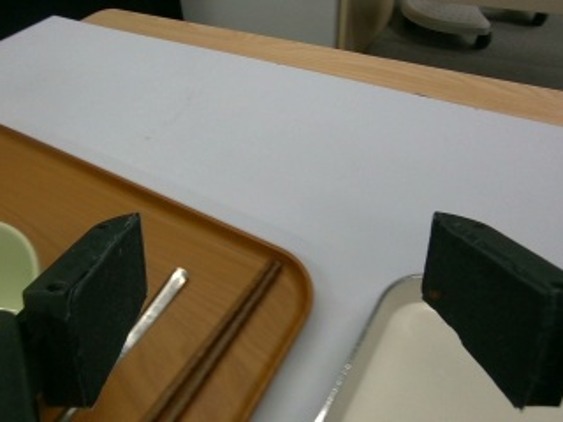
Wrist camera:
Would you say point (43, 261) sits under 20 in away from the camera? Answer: yes
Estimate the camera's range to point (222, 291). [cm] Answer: 22.6 cm
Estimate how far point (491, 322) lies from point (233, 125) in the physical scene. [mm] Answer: 296 mm
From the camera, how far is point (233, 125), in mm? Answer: 344 mm
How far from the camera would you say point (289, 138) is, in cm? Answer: 32.8 cm
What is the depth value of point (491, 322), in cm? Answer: 7.9 cm
